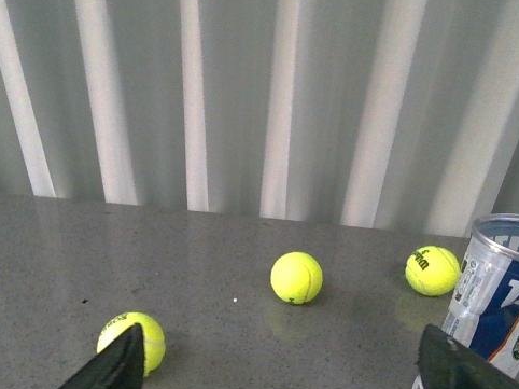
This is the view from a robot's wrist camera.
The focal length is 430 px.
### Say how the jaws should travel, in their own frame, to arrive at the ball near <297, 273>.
6.5 centimeters to the right, 21.8 centimeters down and 36.9 centimeters forward

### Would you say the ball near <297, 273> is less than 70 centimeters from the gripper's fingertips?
yes

